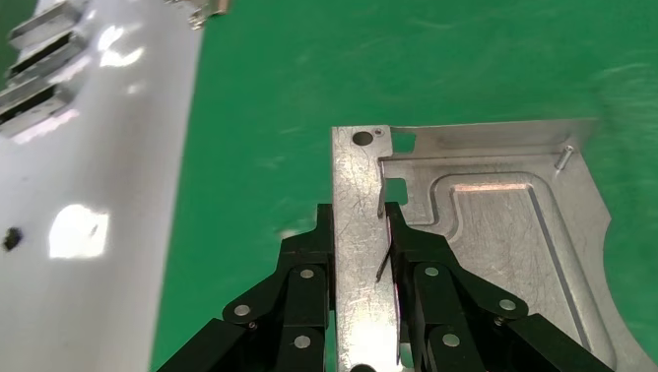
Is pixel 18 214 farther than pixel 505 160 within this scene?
Yes

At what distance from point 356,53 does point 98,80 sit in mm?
451

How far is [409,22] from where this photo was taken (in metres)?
0.277

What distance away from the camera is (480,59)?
0.825ft

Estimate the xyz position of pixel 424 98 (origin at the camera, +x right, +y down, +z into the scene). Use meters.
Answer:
(0.056, -0.051, 0.254)

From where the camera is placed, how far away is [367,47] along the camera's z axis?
0.920ft

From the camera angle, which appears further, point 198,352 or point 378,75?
point 378,75

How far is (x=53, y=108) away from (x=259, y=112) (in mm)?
439

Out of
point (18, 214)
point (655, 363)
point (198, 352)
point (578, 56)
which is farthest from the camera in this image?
point (18, 214)

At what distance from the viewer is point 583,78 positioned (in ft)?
0.745

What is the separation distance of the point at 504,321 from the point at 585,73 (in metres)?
0.183

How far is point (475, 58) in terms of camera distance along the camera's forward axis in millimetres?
253

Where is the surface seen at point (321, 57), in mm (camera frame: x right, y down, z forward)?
(-5, -86, 291)

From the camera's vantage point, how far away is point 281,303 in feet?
0.369

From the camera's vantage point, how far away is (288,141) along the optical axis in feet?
0.912

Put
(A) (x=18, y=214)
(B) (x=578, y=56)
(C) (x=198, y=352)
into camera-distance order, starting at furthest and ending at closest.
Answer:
1. (A) (x=18, y=214)
2. (B) (x=578, y=56)
3. (C) (x=198, y=352)

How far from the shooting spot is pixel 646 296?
0.179 meters

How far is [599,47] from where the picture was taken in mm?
231

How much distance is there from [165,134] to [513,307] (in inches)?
17.91

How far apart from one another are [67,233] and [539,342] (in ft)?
1.714

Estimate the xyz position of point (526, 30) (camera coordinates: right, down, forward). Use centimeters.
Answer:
(11.3, -8.9, 24.9)

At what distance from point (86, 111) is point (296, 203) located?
0.444 meters
